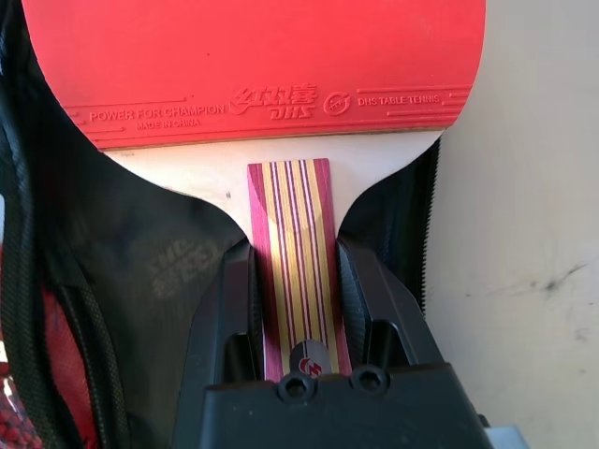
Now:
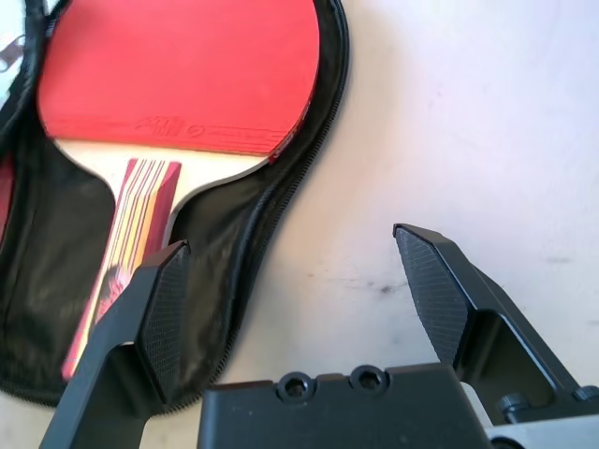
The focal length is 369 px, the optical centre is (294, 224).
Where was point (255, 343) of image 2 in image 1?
hidden
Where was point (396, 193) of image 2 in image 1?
[531, 170]
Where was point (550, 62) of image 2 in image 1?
out of view
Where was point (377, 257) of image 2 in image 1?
[533, 252]
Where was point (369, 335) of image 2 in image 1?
[551, 339]
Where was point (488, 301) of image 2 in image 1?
on the gripper
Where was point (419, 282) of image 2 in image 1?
on the gripper
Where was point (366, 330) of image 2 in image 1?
[547, 335]
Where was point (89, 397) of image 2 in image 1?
on the gripper
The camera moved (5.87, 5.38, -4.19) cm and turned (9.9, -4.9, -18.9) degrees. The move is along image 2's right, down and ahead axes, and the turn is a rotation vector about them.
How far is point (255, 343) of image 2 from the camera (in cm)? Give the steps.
Same point in image 1: hidden, so can't triangulate
Estimated depth ≈ 17.0 cm
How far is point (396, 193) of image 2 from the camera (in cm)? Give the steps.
Same point in image 1: (531, 170)
Lens distortion: small
With the camera's turn undone = (531, 170) rotated by (-9.9, 4.9, 18.9) degrees = (574, 322)
Shift in x = 574 - 396 = 178 px
Pixels from centre = 574 - 294 = 280 px
Depth = (focal length * move right - pixels from centre * move ahead) / shift = (369 * 5.87 - 280 * (-4.19)) / 178 = (2166.03 - (-1173.2)) / 178 = 3339.23 / 178 = 18.8 cm
